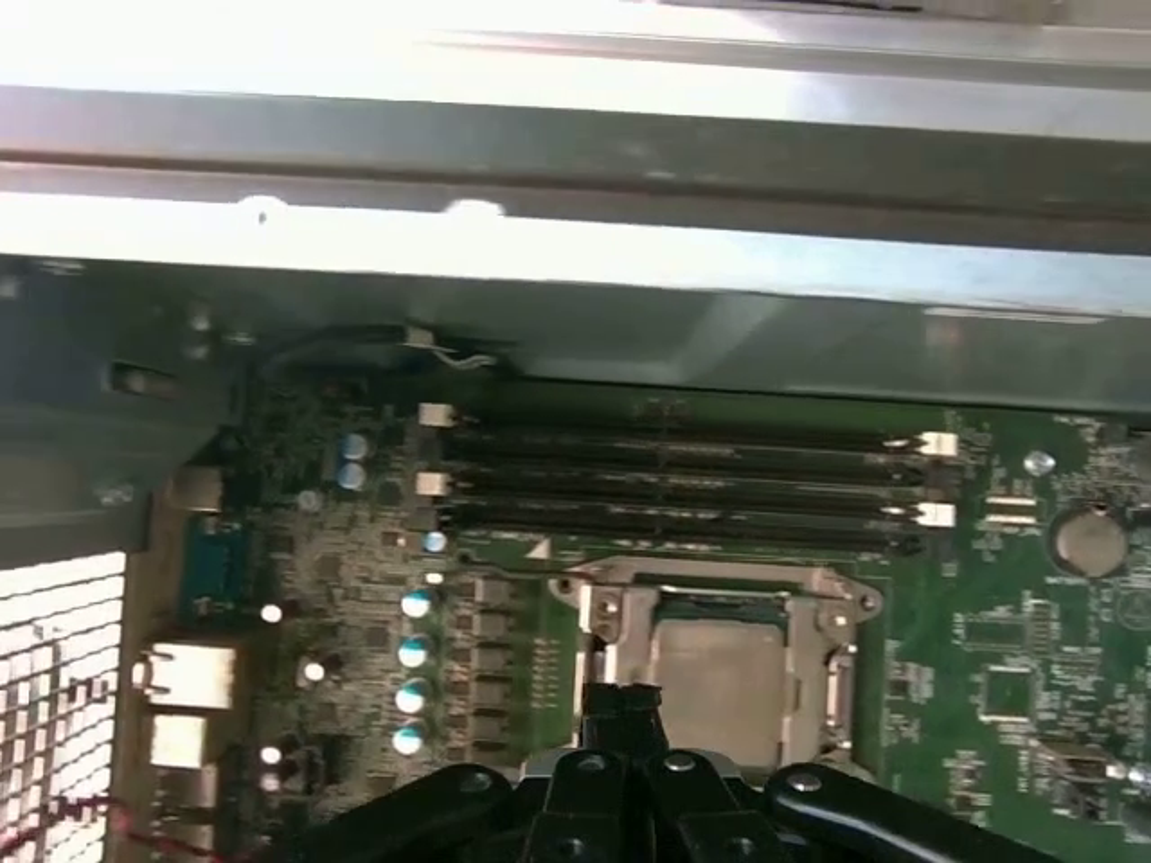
the coin battery at [1090, 534] range from camera (inches): 8.5
the coin battery at [1090, 534] width estimate (inches): 0.9
